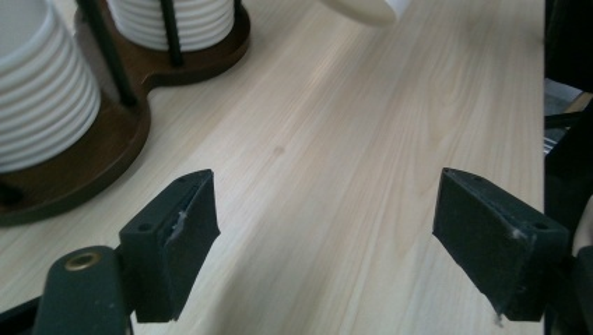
Q1. Tell me the distance between the camera and the spot at (330, 237). I need it in millimetres. Answer in a sentence.
A1. I'd say 147 millimetres.

Q2. Depth to the spot at (113, 122), please. I need it in millimetres. Tell me briefly.
A2. 150 millimetres or so.

Q3. How far is the spot at (210, 278) from me, looking through this camera in millimetres? Tell me briefly.
A3. About 129 millimetres from the camera.

Q4. What's the camera depth reading for the spot at (113, 49) in millimetres? Tell me briefly.
A4. Maybe 133 millimetres.

